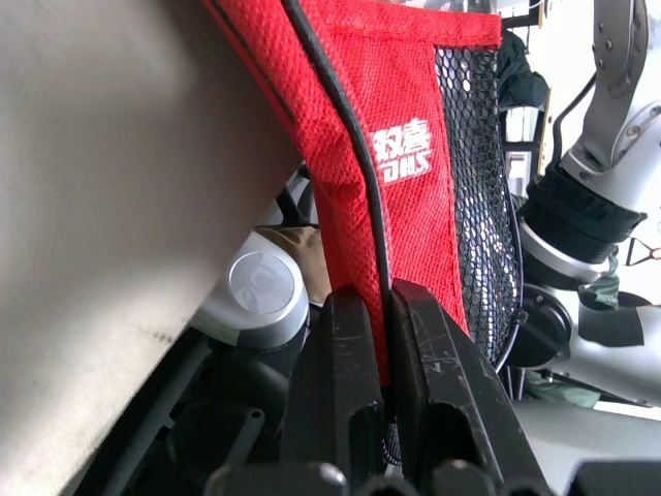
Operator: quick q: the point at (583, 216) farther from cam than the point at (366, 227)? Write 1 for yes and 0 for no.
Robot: 1
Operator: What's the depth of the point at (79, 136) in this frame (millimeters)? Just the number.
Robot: 98
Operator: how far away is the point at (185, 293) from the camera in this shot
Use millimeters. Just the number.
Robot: 116
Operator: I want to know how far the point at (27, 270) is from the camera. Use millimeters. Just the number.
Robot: 92
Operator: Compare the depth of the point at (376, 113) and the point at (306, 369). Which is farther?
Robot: point at (376, 113)
